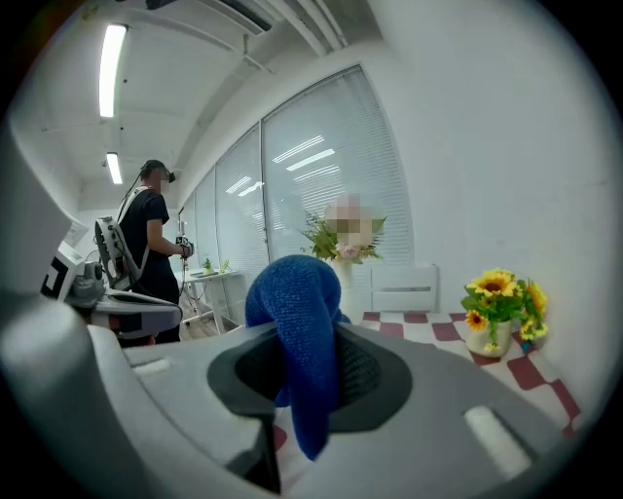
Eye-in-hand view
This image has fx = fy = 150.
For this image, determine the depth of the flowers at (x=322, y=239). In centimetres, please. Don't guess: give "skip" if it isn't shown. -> Approximately 38.2 cm.
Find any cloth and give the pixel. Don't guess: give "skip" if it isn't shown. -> (x=298, y=323)
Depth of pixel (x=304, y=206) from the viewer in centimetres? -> Approximately 104.8 cm.
